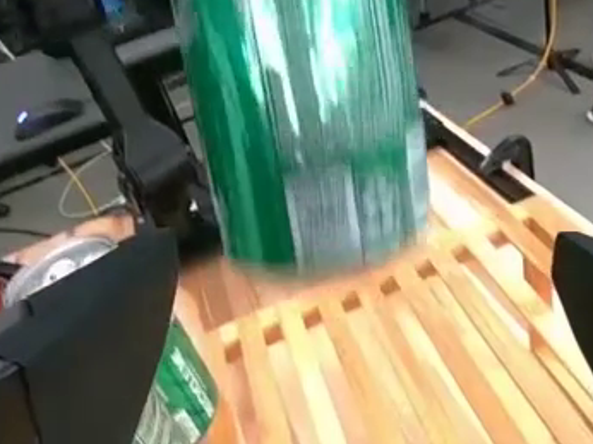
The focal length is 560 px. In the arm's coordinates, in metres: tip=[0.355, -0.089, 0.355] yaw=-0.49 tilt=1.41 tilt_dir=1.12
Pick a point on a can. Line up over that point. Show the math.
Can: at (302, 71)
Where the gripper would land: below the picture
Error right in the picture ~ -0.011 m
Error up in the picture ~ 0.044 m
Picture right, in the arm's axes = (cos(yaw), sin(yaw)) = (cos(-0.49), sin(-0.49)) = (0.882, -0.471)
Picture up, in the arm's axes = (-sin(yaw), cos(yaw)) = (0.471, 0.882)
Move = error right * picture right + error up * picture up = -0.011 * (0.882, -0.471) + 0.044 * (0.471, 0.882) = (0.011, 0.044) m
New position = tip + move = (0.355, -0.089) + (0.011, 0.044) = (0.366, -0.045) m
Length of the move = sqrt(0.011**2 + 0.044**2) = 0.045 m
Lined up to begin with (within 0.02 m)? 0.045 >= 0.02, so no
